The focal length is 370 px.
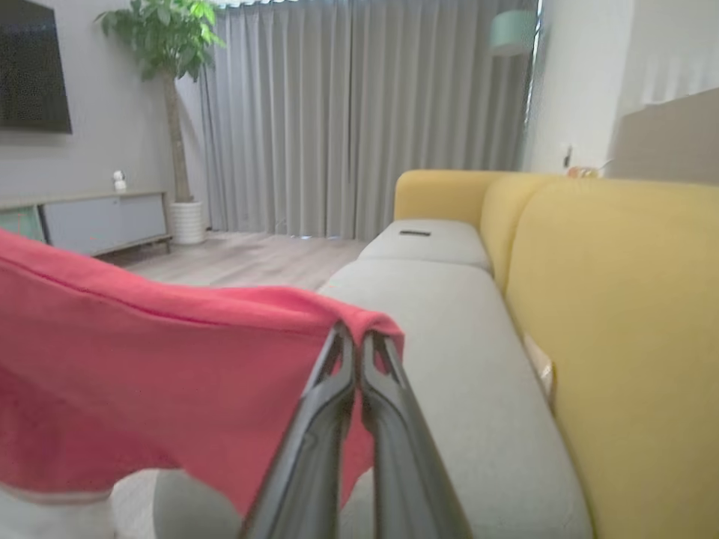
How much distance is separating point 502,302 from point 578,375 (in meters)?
0.472

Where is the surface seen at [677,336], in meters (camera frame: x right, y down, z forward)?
(0.313, 0.065, 0.353)

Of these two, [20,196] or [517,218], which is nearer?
[517,218]

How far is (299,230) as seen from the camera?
3.854 meters

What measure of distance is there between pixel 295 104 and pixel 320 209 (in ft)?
3.242

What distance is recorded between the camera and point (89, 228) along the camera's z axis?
87.24 inches

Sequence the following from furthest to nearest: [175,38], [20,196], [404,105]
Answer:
[404,105] → [175,38] → [20,196]

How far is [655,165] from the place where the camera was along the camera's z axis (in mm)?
1061

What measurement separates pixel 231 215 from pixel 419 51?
2.387m

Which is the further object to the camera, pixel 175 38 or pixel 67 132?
pixel 175 38

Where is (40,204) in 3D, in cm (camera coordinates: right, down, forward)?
(-170.0, -34.8, 191.6)

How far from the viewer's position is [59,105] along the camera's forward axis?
2.260 meters

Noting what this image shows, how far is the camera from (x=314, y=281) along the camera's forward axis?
2333 millimetres

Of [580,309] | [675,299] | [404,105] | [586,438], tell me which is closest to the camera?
[675,299]

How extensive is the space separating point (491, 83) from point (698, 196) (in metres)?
3.118

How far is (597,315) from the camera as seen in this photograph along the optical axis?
1.774 feet

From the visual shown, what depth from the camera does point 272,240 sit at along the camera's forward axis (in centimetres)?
353.7

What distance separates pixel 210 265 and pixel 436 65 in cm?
247.8

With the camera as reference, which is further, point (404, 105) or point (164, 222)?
point (404, 105)

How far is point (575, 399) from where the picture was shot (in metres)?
0.552

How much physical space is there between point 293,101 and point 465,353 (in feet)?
11.282

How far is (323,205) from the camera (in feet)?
12.258

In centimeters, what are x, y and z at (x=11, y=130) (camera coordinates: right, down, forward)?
(-198.6, -79.8, 205.3)
